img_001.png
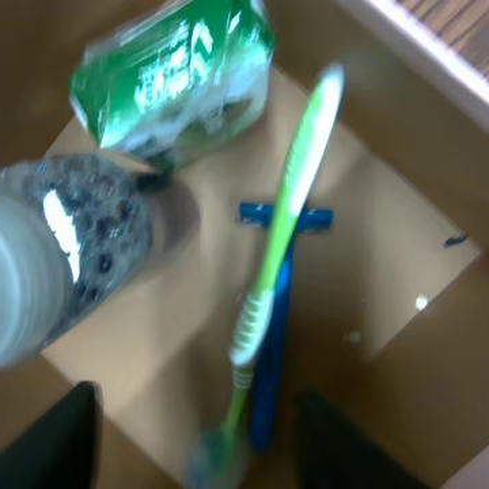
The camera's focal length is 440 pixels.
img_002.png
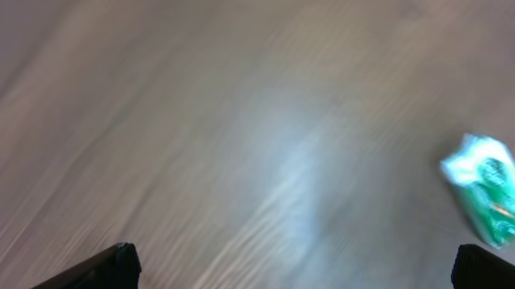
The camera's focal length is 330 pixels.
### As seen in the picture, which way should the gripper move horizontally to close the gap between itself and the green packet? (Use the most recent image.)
right

